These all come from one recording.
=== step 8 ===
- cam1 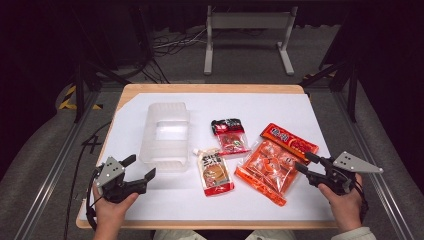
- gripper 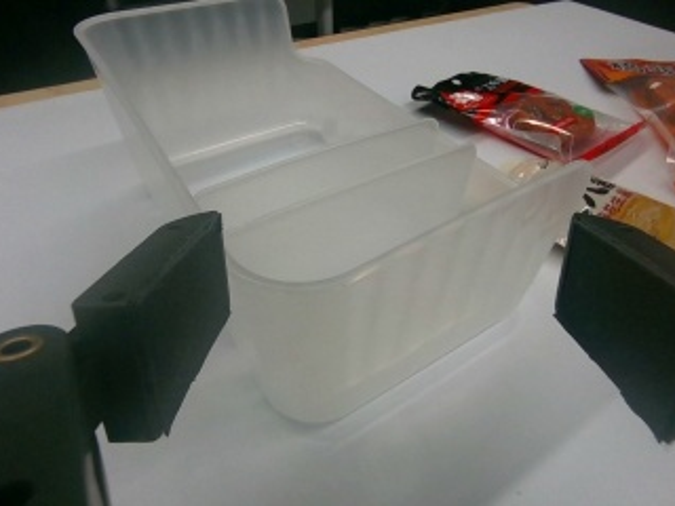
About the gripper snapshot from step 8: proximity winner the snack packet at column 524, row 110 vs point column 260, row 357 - point column 260, row 357
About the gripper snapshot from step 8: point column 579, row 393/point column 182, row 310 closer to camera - point column 182, row 310
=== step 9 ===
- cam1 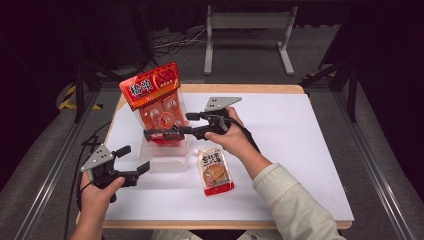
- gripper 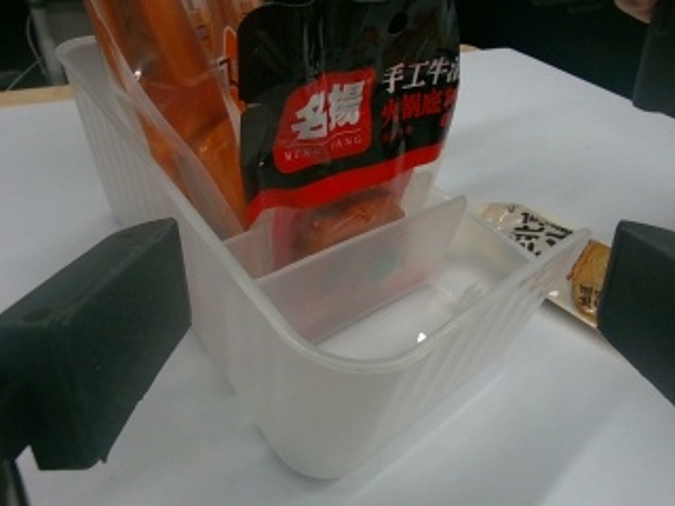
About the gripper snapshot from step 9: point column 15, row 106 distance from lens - 363 millimeters
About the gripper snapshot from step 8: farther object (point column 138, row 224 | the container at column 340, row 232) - point column 138, row 224
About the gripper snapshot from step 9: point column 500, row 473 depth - 184 millimeters
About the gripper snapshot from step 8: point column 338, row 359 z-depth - 138 millimeters
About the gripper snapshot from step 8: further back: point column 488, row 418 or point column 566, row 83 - point column 566, row 83
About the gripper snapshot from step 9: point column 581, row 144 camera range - 447 millimeters
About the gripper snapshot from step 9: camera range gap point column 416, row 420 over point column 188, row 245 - 34 millimeters
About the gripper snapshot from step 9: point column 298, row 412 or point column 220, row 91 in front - point column 298, row 412
